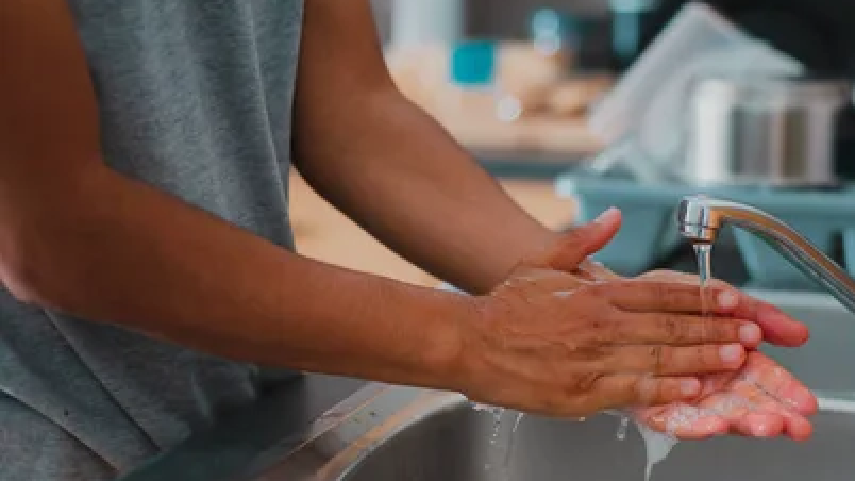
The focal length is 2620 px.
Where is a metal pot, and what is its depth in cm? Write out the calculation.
Location: (762, 133)
Edge pixels: (688, 139), (836, 126)
Apparent size = sqrt((836 - 688)^2 + (139 - 126)^2) = 149 px
Actual size ≈ 12.5 cm
Depth = focal length * actual size / apparent size = 2620 * 12.5 / 149 = 219.8 cm
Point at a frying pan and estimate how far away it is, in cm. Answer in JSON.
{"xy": [792, 20], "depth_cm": 262.3}
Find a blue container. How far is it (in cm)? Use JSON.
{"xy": [826, 228], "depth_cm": 213.3}
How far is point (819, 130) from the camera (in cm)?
219.4
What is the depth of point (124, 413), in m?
1.581
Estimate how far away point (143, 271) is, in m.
1.403
